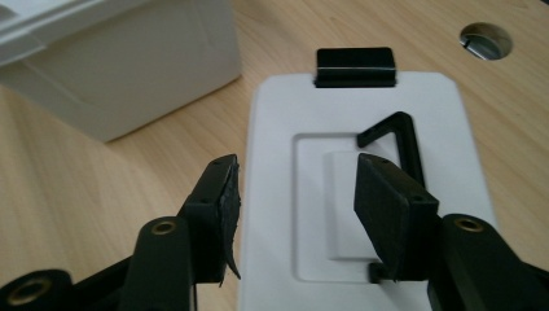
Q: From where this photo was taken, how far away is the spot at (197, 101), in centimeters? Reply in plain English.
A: The spot at (197, 101) lies at roughly 27.8 centimeters from the camera.
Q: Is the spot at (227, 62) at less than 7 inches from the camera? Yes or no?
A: no
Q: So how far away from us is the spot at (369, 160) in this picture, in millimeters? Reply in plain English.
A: In camera coordinates, the spot at (369, 160) has a depth of 95 millimeters.
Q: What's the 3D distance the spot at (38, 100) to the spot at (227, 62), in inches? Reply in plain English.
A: Measured in 3D, the distance from the spot at (38, 100) to the spot at (227, 62) is 5.6 inches.
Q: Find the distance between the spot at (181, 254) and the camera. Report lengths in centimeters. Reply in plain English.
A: The estimated depth of the spot at (181, 254) from the camera is 5.8 centimeters.
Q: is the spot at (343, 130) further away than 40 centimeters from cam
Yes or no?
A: no
